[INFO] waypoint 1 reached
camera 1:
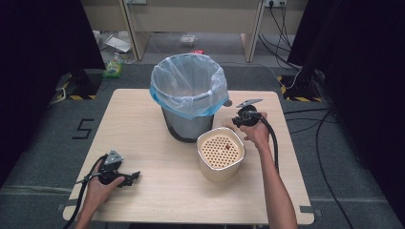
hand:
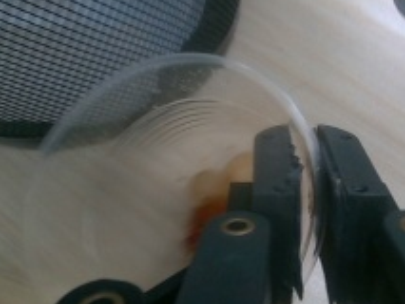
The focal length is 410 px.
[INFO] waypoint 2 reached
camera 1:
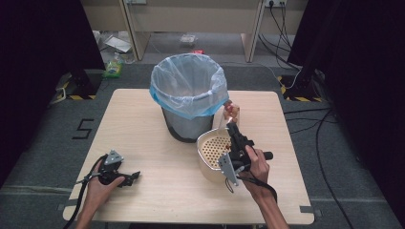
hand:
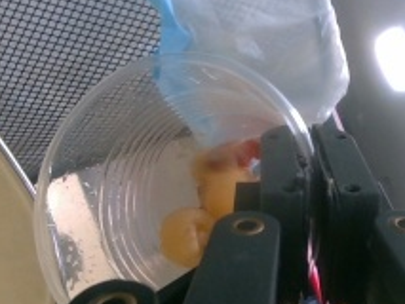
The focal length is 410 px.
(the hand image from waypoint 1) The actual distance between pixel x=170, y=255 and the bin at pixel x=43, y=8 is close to 10.0 centimetres.
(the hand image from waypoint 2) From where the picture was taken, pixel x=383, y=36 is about 249.1 centimetres away.
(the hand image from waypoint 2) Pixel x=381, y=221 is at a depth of 6.8 centimetres.
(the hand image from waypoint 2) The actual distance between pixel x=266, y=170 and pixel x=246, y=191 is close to 0.6 centimetres.
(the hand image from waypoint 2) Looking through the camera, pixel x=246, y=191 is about 8.7 centimetres away.
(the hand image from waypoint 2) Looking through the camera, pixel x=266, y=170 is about 8.5 centimetres away.
